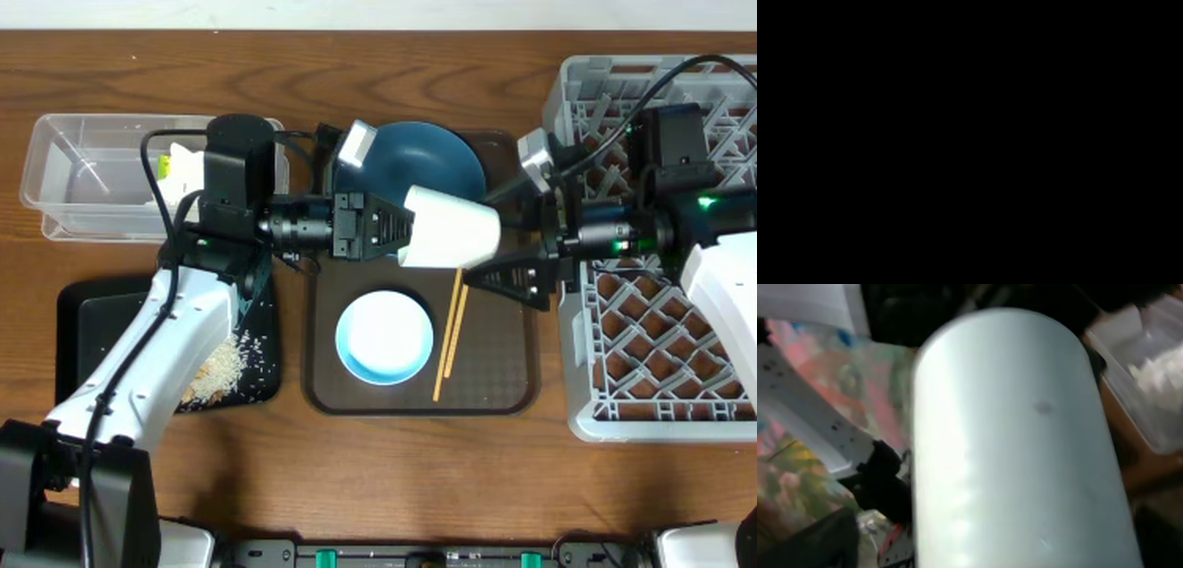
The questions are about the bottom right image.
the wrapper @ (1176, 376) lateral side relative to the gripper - right
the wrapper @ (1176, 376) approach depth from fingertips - 33 centimetres
